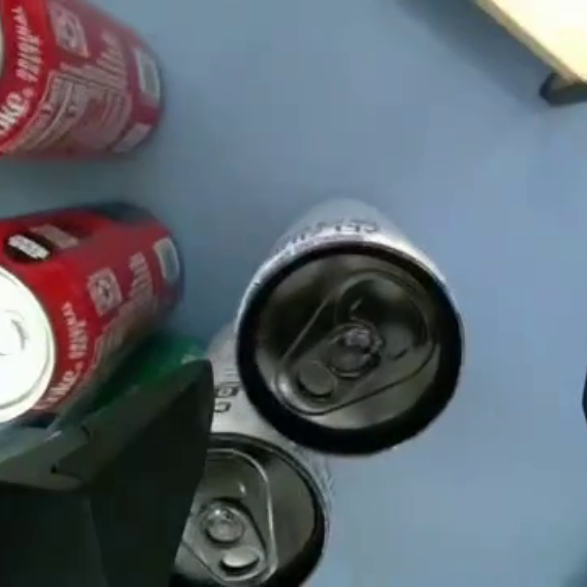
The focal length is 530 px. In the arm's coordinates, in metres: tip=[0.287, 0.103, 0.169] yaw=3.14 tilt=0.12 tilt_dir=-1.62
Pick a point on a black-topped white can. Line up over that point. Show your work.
Black-topped white can: at (346, 351)
Going straight down, the gripper lands at: (399, 349)
Error right in the image ~ -0.014 m
Error up in the image ~ -0.001 m
Image right, in the arm's axes = (cos(yaw), sin(yaw)) = (cos(3.14), sin(3.14)) = (-1.000, 0.002)
Image up, in the arm's axes = (-sin(yaw), cos(yaw)) = (-0.002, -1.000)
Move = error right * image right + error up * image up = -0.014 * (-1.000, 0.002) + (-0.001) * (-0.002, -1.000) = (0.014, 0.001) m
New position = tip + move = (0.287, 0.103) + (0.014, 0.001) = (0.301, 0.104) m
Distance to move = sqrt(0.014**2 + 0.001**2) = 0.014 m
Lined up before the move (within 0.02 m)? 0.014 < 0.02, so yes
